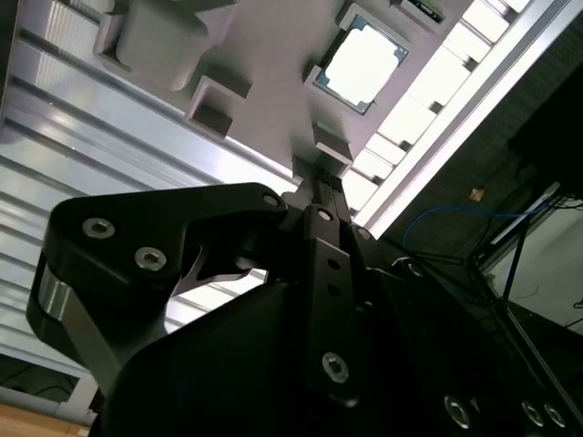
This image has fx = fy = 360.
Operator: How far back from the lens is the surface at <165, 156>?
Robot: Around 322 millimetres.
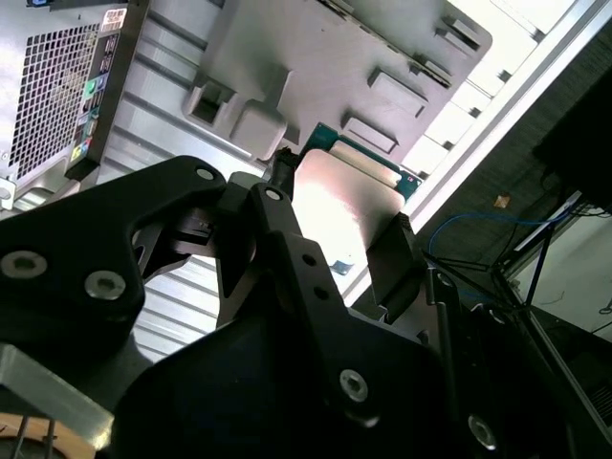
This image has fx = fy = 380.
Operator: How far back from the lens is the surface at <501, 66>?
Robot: Around 347 millimetres.
